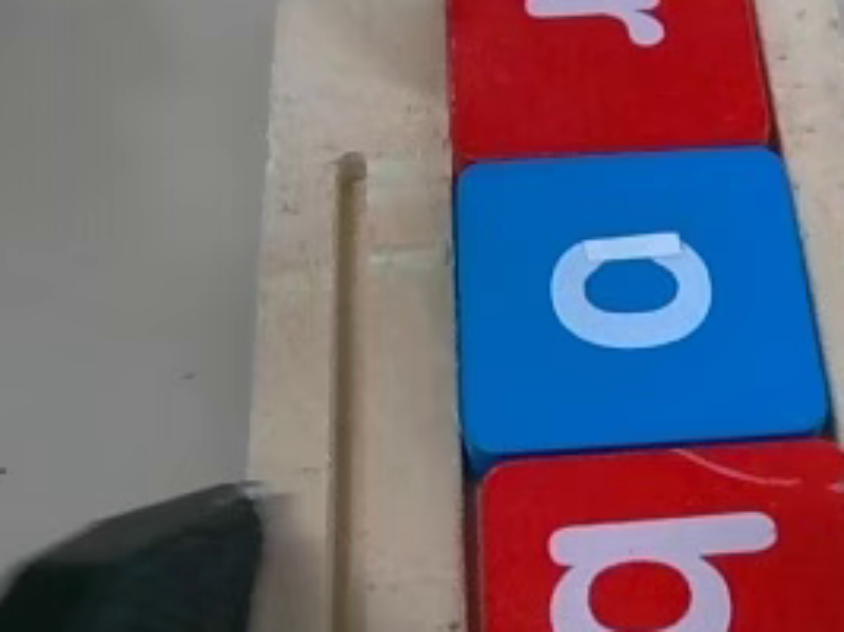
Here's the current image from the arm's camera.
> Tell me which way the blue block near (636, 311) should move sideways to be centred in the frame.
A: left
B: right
A
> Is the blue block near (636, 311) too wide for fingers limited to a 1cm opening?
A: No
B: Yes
B
